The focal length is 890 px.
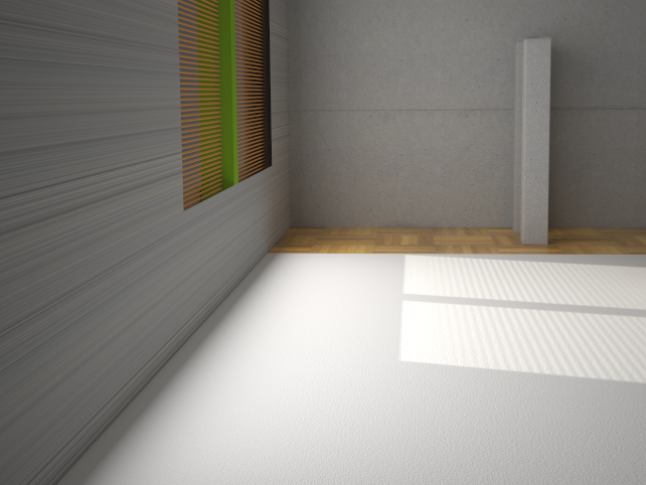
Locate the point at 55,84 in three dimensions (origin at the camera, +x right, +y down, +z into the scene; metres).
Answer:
(-0.86, -0.51, 2.88)

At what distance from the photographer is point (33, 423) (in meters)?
2.77

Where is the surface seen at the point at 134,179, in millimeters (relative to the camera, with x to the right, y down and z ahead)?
(-775, -261, 3694)

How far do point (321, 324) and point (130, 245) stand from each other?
1503mm

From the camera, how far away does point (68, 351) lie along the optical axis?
3.04m

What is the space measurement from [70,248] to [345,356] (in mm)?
1652

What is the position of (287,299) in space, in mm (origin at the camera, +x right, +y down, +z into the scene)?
(-215, 344, 5469)

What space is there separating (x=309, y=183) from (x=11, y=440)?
585 cm

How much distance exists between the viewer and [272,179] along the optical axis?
7.24 meters

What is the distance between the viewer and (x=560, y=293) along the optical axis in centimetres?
551

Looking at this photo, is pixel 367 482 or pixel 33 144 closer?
pixel 33 144

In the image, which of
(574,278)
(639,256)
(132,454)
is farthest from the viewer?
(639,256)

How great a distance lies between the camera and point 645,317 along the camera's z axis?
489 cm

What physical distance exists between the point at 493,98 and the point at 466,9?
0.84m

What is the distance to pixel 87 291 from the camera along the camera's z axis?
126 inches

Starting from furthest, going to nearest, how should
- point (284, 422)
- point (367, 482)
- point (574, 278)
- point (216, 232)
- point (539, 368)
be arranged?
point (574, 278), point (216, 232), point (539, 368), point (284, 422), point (367, 482)

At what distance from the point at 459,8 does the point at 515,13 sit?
1.67 feet

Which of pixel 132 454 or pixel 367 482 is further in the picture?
pixel 132 454

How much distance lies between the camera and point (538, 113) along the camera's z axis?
707cm

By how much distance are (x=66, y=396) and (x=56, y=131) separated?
88 cm

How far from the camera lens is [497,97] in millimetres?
8001

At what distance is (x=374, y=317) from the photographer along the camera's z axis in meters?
5.00

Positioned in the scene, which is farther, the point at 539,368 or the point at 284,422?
the point at 539,368
